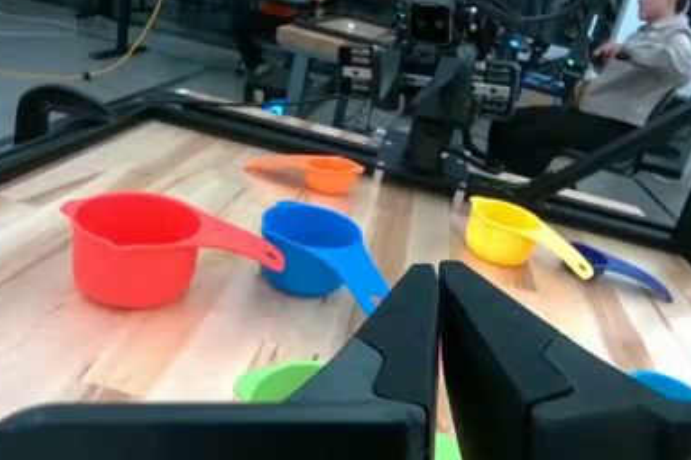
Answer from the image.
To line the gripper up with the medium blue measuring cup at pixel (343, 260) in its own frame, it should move 4 cm left and 14 cm down.
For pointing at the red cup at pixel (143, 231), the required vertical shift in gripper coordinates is down.
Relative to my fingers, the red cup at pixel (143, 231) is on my left.
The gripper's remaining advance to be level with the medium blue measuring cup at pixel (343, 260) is 29 cm.
